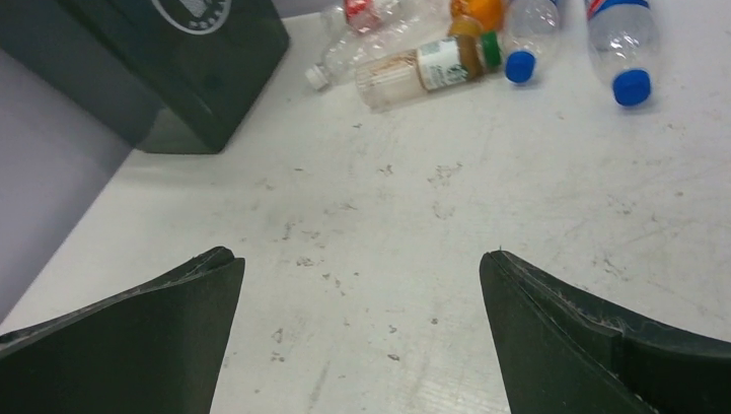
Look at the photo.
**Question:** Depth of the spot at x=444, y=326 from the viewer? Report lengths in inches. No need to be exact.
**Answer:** Approximately 14 in.

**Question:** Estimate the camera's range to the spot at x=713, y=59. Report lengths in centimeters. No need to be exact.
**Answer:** Approximately 40 cm.

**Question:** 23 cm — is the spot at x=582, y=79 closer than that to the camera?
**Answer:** No.

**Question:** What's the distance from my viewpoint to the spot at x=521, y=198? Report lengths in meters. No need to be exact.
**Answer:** Approximately 0.40 m.

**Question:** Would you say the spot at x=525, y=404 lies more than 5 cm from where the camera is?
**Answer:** Yes.

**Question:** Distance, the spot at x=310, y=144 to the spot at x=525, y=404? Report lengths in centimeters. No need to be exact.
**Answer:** Approximately 49 cm.

